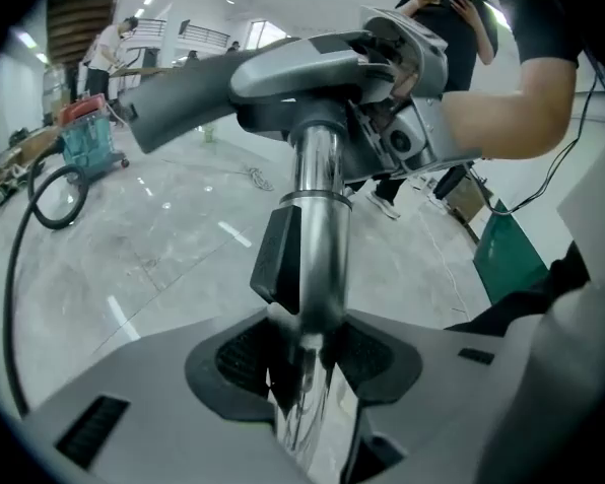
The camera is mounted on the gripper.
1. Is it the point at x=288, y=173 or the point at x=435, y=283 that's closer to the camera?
point at x=435, y=283
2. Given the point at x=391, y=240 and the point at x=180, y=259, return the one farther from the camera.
point at x=391, y=240
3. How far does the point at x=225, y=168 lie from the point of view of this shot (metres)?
0.756
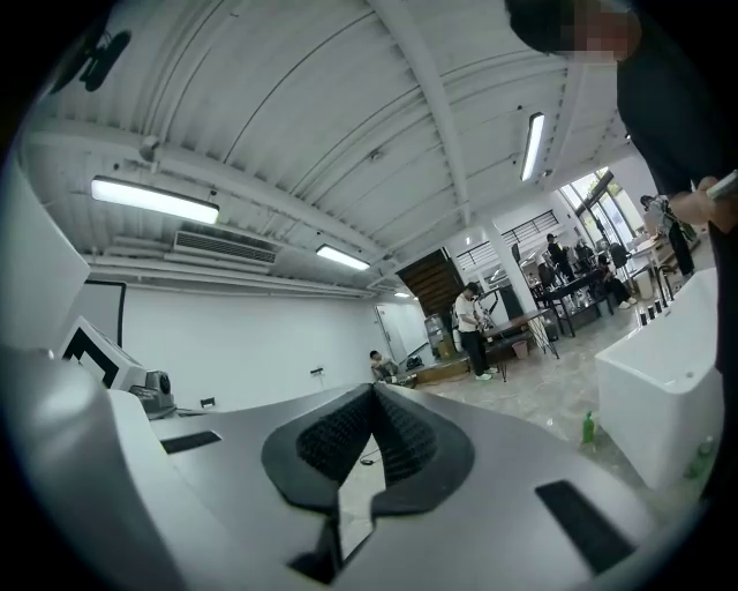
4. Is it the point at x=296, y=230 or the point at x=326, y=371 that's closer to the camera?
point at x=296, y=230
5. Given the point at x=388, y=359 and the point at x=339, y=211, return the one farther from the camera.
point at x=388, y=359
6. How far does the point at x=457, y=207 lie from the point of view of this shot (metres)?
2.488
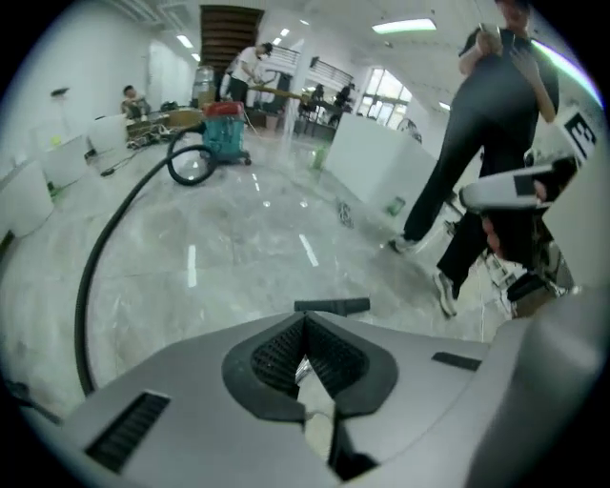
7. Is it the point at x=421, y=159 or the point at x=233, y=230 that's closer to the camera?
point at x=233, y=230
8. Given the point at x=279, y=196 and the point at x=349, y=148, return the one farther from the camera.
point at x=349, y=148
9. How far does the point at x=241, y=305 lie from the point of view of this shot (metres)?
0.387
